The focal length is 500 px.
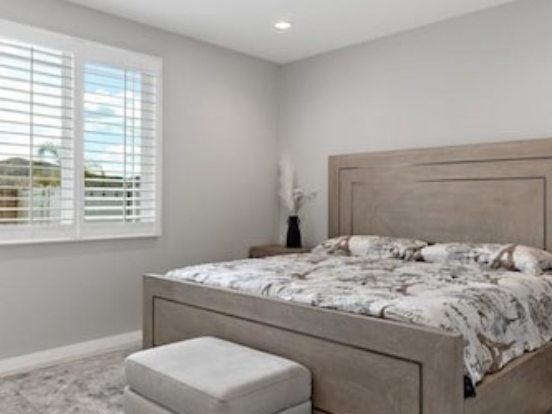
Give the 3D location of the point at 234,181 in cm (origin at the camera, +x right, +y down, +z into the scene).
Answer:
(-43, -25, 492)

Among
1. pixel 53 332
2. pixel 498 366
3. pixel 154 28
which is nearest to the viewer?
pixel 498 366

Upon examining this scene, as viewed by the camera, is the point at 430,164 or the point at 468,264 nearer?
the point at 468,264

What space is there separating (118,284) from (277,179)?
2158 mm

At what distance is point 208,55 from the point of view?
4.66 meters

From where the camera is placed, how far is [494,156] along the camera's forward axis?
396 centimetres

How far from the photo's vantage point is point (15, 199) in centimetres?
326

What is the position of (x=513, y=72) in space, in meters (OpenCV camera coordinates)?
(1.73, -1.01, 3.98)

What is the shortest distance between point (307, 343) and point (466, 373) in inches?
26.6

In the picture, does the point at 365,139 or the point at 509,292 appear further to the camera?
the point at 365,139

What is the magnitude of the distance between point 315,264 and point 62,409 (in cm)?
188

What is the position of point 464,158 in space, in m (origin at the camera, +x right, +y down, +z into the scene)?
(1.44, -0.38, 4.11)

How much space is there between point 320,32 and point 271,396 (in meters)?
3.34

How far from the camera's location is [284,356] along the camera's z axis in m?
2.46

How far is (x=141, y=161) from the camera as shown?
13.4ft

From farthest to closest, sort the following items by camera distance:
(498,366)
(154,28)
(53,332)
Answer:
(154,28) → (53,332) → (498,366)

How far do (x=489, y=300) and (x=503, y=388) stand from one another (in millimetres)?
395

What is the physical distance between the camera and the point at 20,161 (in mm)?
3274

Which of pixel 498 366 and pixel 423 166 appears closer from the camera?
pixel 498 366

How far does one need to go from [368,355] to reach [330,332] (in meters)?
0.20

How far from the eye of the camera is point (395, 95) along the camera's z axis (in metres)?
4.58

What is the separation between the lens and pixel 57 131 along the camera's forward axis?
11.4 feet

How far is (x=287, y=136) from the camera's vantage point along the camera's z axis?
17.6 feet
